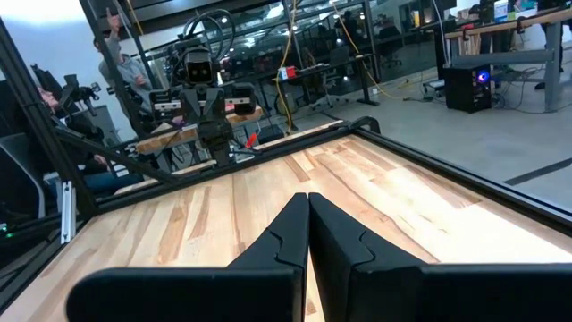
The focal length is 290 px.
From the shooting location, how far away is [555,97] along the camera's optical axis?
2.678m

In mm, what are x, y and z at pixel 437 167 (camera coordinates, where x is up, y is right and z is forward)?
(-14, 260, 496)

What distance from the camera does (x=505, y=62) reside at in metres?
2.906

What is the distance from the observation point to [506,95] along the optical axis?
3264 millimetres

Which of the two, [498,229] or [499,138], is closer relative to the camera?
[498,229]

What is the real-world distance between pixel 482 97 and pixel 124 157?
138.59 inches

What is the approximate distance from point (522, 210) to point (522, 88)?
359.7 centimetres

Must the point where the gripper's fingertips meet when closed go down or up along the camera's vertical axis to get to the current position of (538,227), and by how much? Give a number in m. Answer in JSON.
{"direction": "down", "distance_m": 0.058}

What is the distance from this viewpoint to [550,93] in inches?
105.32

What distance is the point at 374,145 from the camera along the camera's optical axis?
69.3 centimetres

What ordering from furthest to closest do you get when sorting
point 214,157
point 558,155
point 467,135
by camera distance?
point 467,135
point 558,155
point 214,157

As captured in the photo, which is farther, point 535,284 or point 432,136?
point 432,136

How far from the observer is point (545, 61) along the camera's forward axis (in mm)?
2608

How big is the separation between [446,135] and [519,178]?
1.005 meters

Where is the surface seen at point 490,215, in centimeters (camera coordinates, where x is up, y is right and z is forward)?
(-7.0, 25.7, 36.1)

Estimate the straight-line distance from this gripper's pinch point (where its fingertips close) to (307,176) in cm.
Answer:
52.0

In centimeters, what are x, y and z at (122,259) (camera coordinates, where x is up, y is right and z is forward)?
(-17.4, -28.2, 50.1)

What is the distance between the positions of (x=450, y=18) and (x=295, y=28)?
1.951 m

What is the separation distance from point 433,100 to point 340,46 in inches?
60.25

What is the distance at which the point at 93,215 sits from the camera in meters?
0.740

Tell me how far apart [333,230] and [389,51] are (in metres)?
4.888

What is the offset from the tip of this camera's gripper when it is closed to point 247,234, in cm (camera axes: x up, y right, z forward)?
(-10.4, -7.3, 36.3)

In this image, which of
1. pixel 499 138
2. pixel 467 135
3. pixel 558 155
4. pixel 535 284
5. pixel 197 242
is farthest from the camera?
pixel 467 135

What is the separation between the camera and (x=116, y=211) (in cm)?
73.7

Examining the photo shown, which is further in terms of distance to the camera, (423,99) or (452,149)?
(423,99)

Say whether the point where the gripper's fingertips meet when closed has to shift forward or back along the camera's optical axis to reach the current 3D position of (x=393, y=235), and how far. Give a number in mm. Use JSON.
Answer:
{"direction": "forward", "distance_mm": 267}

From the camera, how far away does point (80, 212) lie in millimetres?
724
